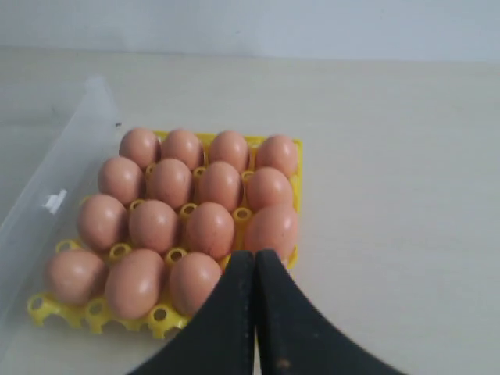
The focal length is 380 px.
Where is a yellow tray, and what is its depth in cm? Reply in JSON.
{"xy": [96, 314], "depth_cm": 29.1}
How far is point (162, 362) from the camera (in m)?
0.06
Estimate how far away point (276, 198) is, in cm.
33.0
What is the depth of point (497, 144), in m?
0.46
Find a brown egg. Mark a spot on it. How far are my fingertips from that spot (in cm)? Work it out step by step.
Where the fingertips would meet: pixel (253, 280), depth ~ 12.0 cm
Brown egg: pixel (195, 275), depth ~ 27.9 cm
Forward = object depth - fingertip depth = 27.9 - 12.0 = 15.9 cm
Right of the fingertips ~ -4.0 cm
Down from the fingertips ~ 4.1 cm
Straight-line distance = sqrt(forward**2 + right**2 + down**2) = sqrt(15.9**2 + (-4.0)**2 + 4.1**2) = 16.9 cm
